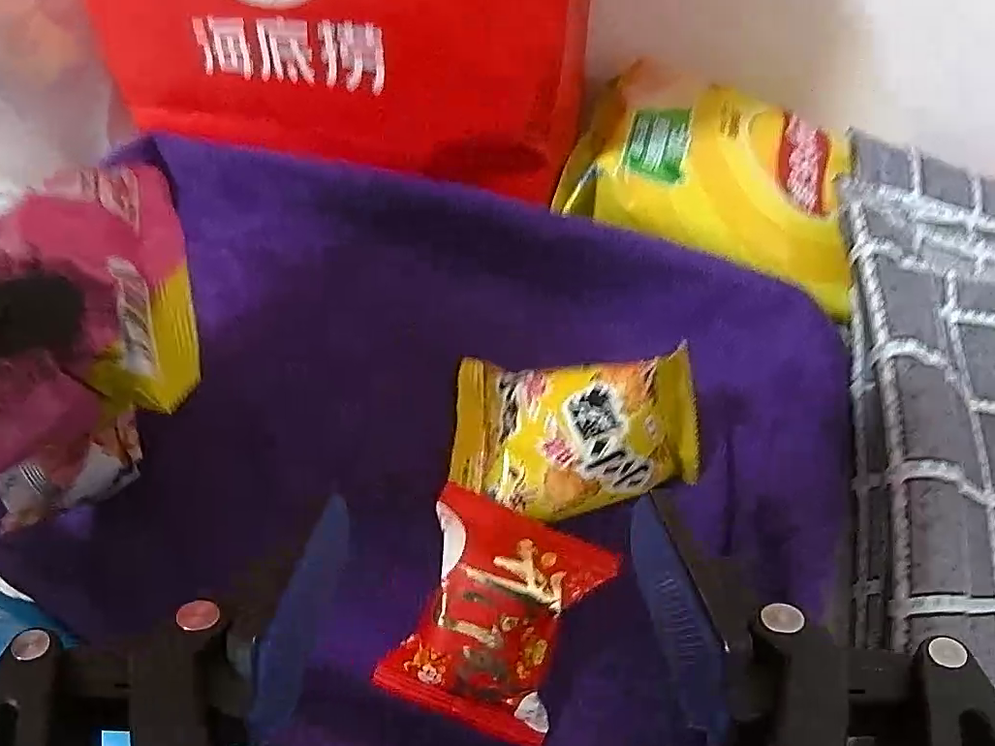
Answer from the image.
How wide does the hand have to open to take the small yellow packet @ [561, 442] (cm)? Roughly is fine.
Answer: about 4 centimeters
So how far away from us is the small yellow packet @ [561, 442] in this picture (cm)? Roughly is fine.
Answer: about 17 centimeters
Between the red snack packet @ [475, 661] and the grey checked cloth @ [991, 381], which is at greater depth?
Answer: the grey checked cloth
